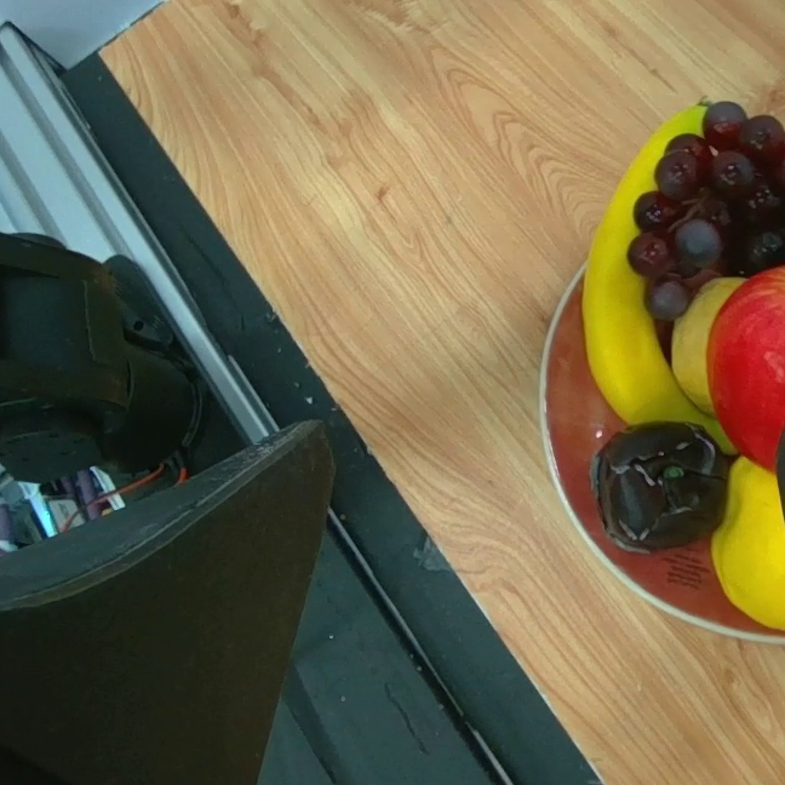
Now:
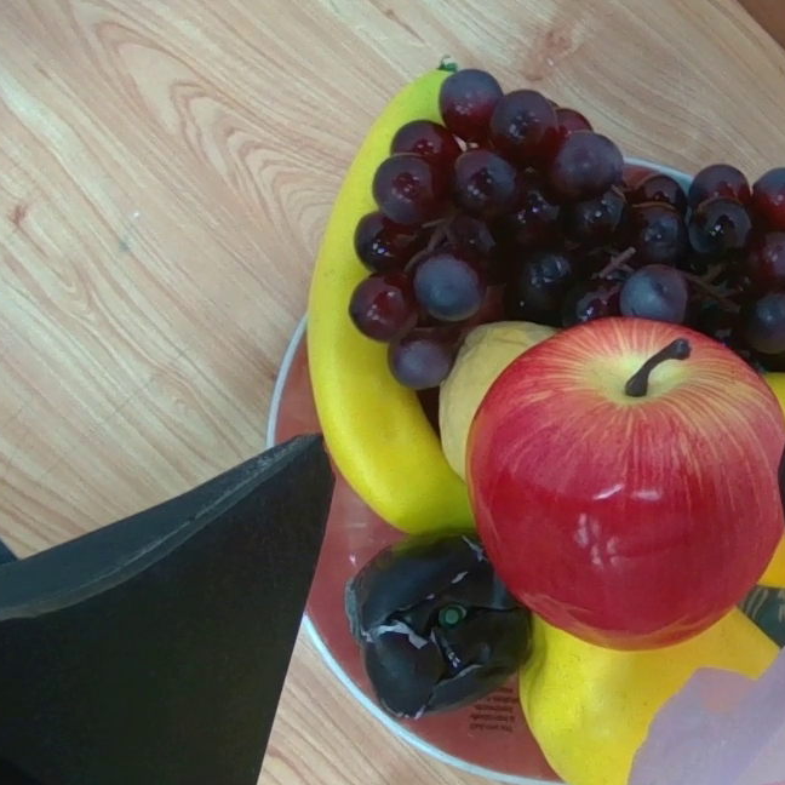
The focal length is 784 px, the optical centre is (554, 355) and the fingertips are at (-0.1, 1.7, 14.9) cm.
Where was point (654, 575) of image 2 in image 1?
out of view
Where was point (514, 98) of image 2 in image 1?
[756, 121]
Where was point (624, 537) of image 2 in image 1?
out of view
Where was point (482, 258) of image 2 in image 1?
[722, 229]
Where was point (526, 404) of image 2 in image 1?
[758, 296]
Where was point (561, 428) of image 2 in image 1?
[782, 308]
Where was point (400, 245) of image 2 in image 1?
[665, 214]
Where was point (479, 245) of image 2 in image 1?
[719, 220]
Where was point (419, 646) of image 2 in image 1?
[651, 484]
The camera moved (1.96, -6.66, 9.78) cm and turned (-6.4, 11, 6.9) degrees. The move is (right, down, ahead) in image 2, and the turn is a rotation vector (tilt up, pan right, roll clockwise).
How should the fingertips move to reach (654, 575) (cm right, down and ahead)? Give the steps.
In image 1: out of view, so can't triangulate
Estimated depth ≈ 16.3 cm
Right of the camera = (x - centre x) · depth / focal length = (654 - 554) · 16.3 / 784 = 2.1 cm
Down from the camera = (y - centre y) · depth / focal length = (575 - 355) · 16.3 / 784 = 4.6 cm
Offset = (right, down, depth) - fingertips = (2.1, 4.6, 16.3) - (-0.1, 1.7, 14.9) = (2.2, 2.9, 1.4) cm
Between the fingers? no
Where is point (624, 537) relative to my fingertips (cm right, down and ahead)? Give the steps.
In image 1: out of view, so can't triangulate
Estimated depth ≈ 16.1 cm
Right of the camera = (x - centre x) · depth / focal length = (624 - 554) · 16.1 / 784 = 1.4 cm
Down from the camera = (y - centre y) · depth / focal length = (537 - 355) · 16.1 / 784 = 3.7 cm
Offset = (right, down, depth) - fingertips = (1.4, 3.7, 16.1) - (-0.1, 1.7, 14.9) = (1.5, 2.0, 1.2) cm
Between the fingers? no
